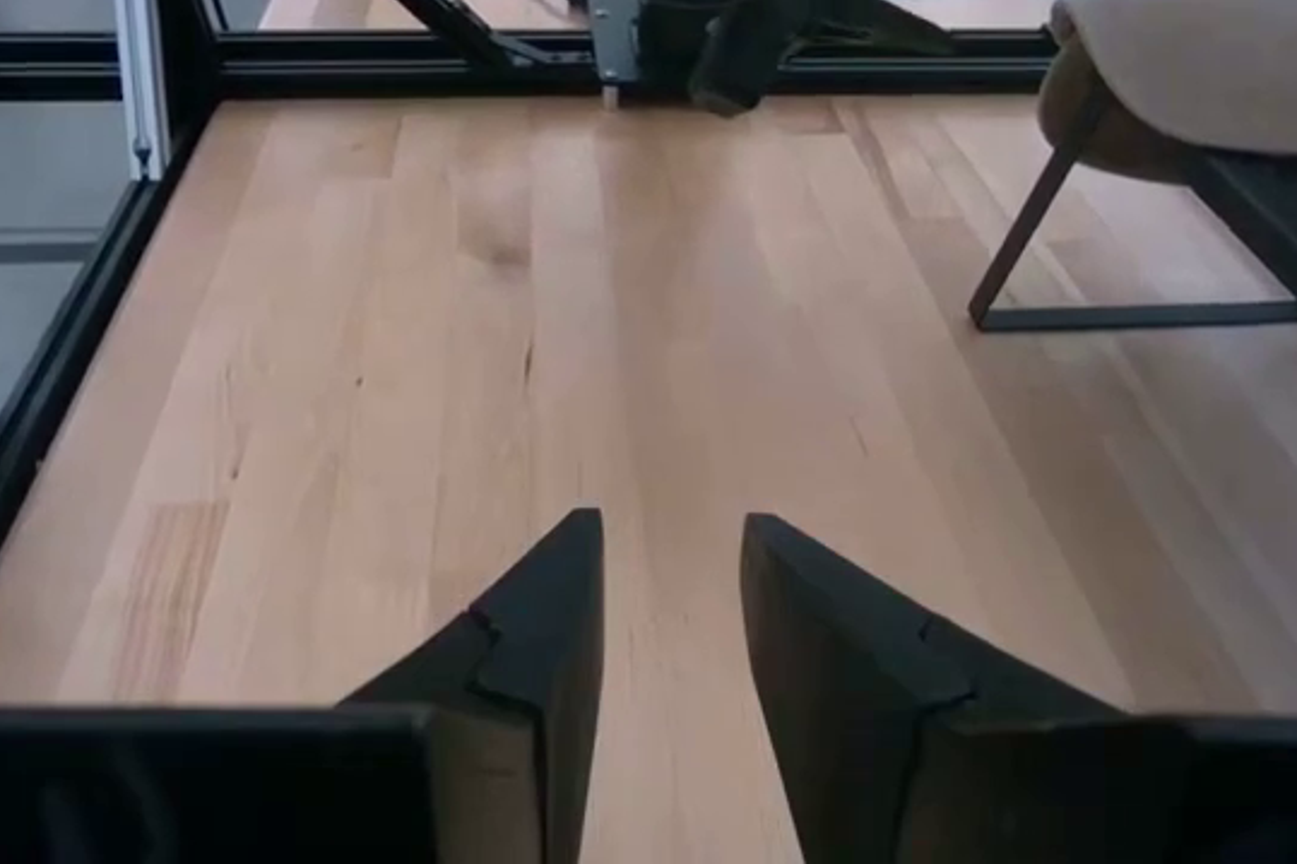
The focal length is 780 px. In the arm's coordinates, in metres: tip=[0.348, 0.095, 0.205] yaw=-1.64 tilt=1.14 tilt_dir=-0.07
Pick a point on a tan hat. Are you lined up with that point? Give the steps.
Tan hat: pixel (1242, 70)
Going straight down, the gripper lands: below the picture
Error right in the picture ≈ 0.221 m
Error up in the picture ≈ 0.226 m
Picture right, in the arm's axes = (cos(yaw), sin(yaw)) = (cos(-1.64), sin(-1.64)) = (-0.069, -0.998)
Picture up, in the arm's axes = (-sin(yaw), cos(yaw)) = (0.998, -0.069)
Move = error right · picture right + error up · picture up = 0.221 · (-0.069, -0.998) + 0.226 · (0.998, -0.069) = (0.210, -0.236) m
New position = tip + move = (0.348, 0.095) + (0.210, -0.236) = (0.558, -0.141) m
Distance to move = √(0.210² + (-0.236)²) = 0.316 m
Lined up (within 0.02 m)? 0.316 ≥ 0.02, so no
